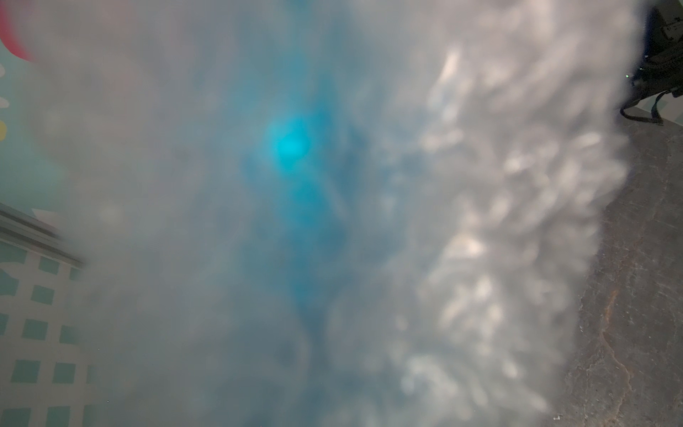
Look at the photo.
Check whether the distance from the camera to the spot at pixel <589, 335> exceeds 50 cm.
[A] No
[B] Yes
[A] No
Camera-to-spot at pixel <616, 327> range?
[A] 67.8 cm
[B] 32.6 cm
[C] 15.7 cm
[B] 32.6 cm
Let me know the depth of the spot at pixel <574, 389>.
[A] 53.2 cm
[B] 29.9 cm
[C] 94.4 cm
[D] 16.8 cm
[B] 29.9 cm
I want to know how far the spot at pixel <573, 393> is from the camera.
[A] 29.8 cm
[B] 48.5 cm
[A] 29.8 cm
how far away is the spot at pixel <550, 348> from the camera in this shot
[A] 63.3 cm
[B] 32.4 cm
[B] 32.4 cm
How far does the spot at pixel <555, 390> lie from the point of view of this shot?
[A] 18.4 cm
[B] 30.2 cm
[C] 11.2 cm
[B] 30.2 cm
